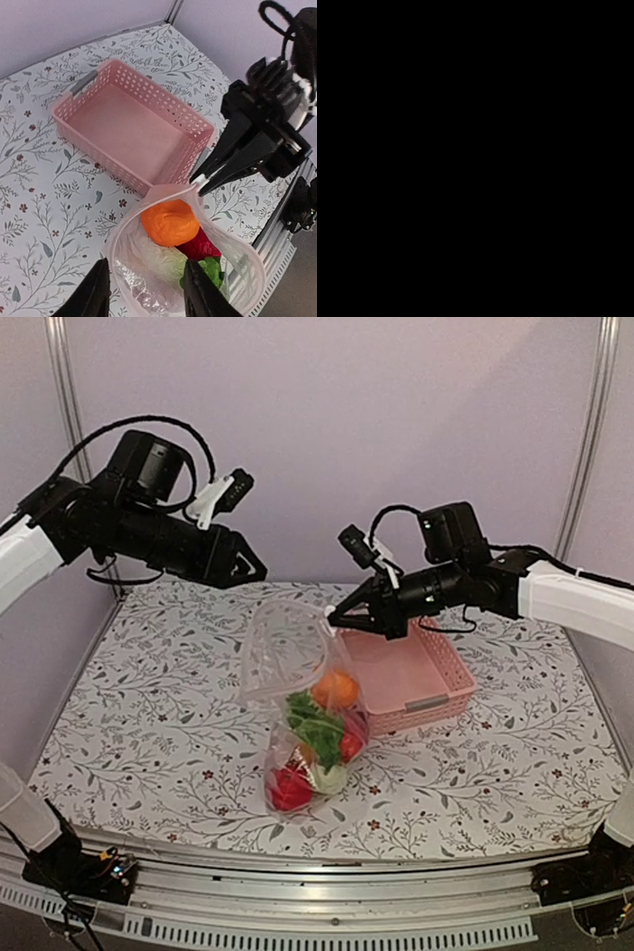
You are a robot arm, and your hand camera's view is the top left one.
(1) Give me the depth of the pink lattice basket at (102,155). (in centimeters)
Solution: 39.1
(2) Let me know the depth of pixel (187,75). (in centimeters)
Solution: 65.3
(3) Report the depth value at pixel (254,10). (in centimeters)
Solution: 55.8
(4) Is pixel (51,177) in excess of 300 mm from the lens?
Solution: Yes.
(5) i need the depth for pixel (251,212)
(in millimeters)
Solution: 534
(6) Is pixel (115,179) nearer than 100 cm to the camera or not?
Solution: Yes.
